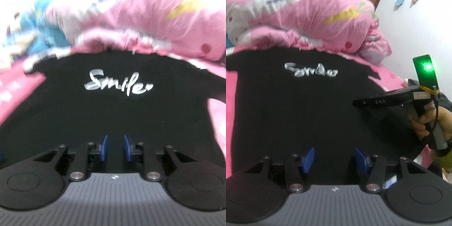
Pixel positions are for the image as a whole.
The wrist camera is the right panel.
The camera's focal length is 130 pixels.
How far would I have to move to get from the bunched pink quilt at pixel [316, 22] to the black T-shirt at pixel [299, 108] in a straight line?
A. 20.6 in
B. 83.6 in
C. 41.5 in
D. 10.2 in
A. 20.6 in
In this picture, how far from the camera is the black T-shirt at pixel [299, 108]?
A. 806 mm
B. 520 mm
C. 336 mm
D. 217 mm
D. 217 mm
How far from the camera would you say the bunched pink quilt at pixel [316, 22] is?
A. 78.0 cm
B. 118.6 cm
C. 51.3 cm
C. 51.3 cm
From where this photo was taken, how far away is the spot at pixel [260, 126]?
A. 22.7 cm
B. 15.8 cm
B. 15.8 cm
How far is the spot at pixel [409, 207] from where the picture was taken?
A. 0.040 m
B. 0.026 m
A. 0.040 m
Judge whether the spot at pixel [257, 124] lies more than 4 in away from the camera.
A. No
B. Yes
B. Yes
